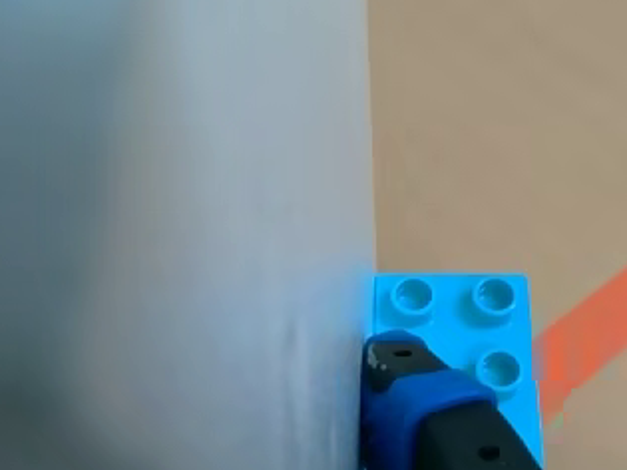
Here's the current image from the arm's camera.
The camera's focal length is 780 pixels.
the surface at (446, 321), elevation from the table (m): 0.06
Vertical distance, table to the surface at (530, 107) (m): 0.00
